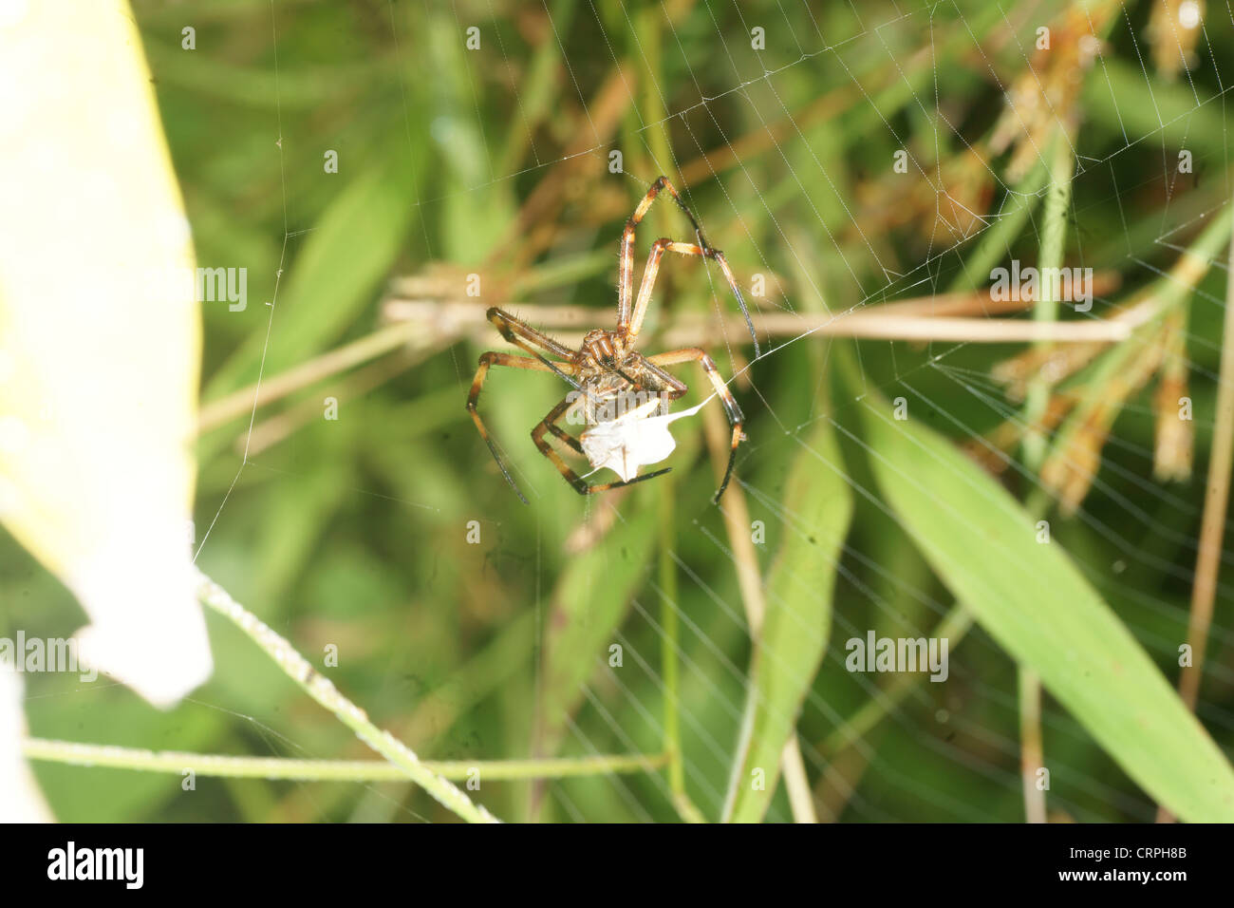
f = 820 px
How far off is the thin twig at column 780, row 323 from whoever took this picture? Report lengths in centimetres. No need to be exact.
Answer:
12 centimetres
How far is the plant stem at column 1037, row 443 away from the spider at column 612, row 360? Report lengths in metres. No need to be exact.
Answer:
0.06 metres
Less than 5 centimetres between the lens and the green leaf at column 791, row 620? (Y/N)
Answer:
N
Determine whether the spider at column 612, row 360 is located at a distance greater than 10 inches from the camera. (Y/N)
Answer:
N
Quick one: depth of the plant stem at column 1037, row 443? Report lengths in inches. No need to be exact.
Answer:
5 inches
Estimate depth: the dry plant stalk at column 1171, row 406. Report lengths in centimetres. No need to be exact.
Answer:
12 centimetres
